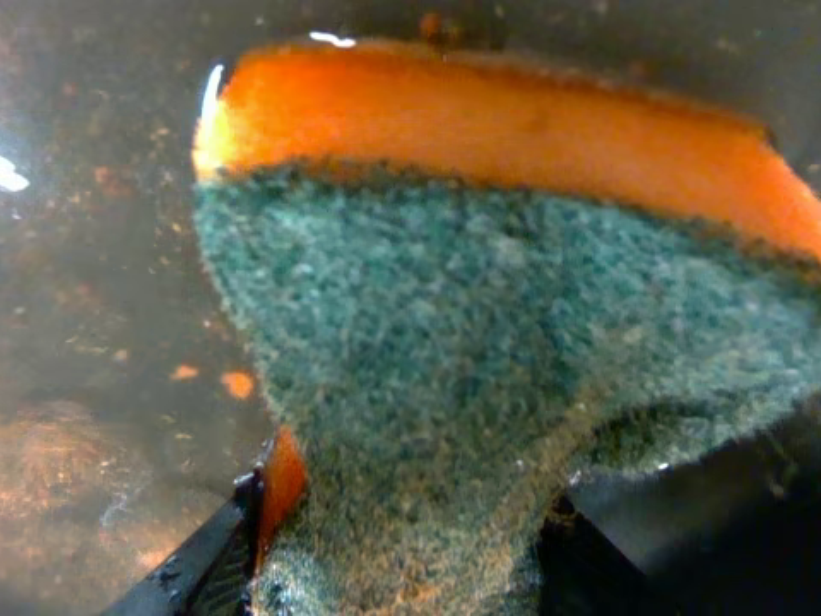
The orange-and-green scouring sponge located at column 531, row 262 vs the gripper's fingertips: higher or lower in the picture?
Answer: higher
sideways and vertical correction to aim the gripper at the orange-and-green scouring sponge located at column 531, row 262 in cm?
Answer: right: 1.4 cm and up: 5.2 cm
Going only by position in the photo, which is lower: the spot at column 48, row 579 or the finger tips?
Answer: the spot at column 48, row 579
